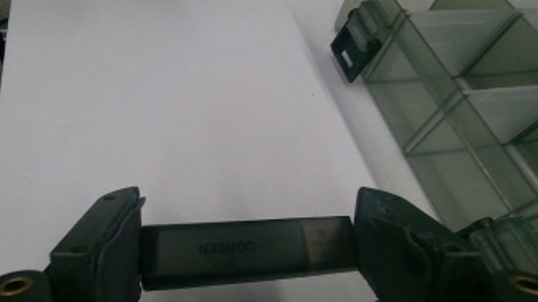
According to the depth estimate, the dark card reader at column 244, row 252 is 8.4 cm from the camera.
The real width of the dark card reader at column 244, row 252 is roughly 1.4 cm.
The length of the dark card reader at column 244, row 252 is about 5.3 cm.
